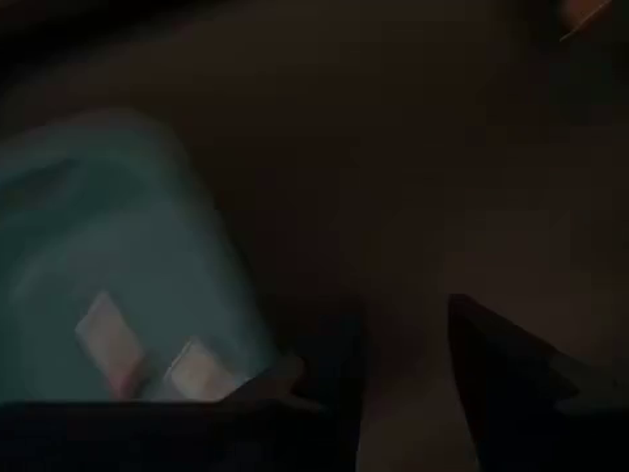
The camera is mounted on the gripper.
How far should the end effector advance along its axis to be level with the teal tray at pixel 59,236 (mm)? -> 69
For alignment with the teal tray at pixel 59,236, what lateral step should the arm take (mm)? Count left as positive. -> 138
